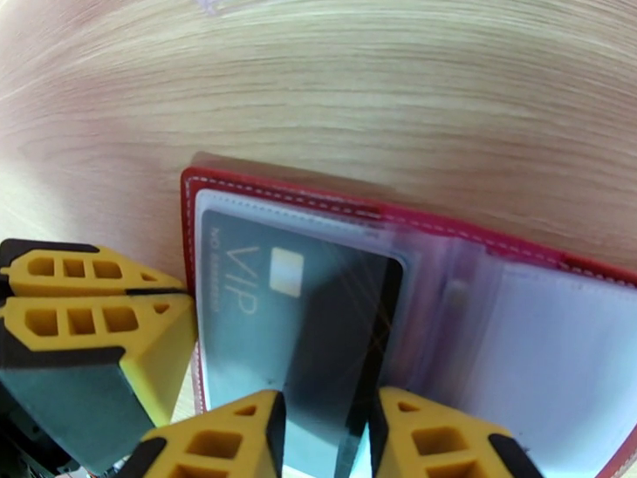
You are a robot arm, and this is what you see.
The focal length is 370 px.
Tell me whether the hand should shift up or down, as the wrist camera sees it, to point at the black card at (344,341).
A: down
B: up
B

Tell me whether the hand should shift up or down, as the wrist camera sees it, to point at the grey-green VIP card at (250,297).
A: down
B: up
B

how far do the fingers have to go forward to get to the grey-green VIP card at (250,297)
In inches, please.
0.6 in.

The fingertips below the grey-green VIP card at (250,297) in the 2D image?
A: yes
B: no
A

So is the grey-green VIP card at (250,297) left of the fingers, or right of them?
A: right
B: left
B

